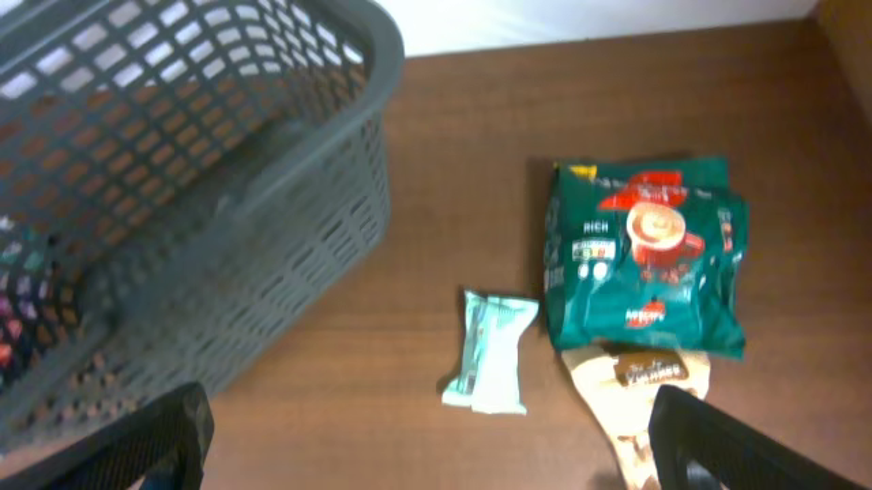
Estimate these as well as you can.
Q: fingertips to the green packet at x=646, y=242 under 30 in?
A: Yes.
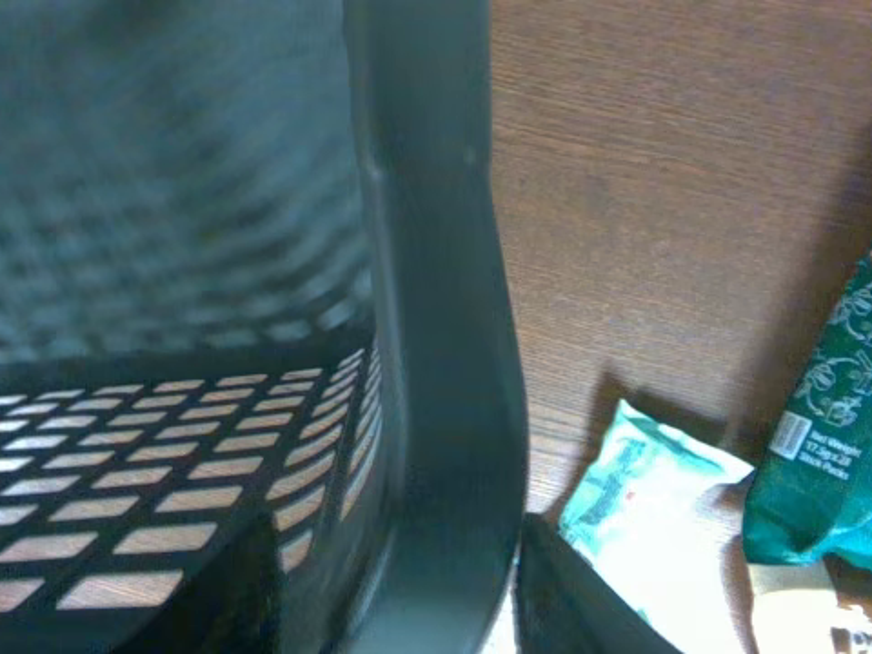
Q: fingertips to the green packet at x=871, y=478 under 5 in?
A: No.
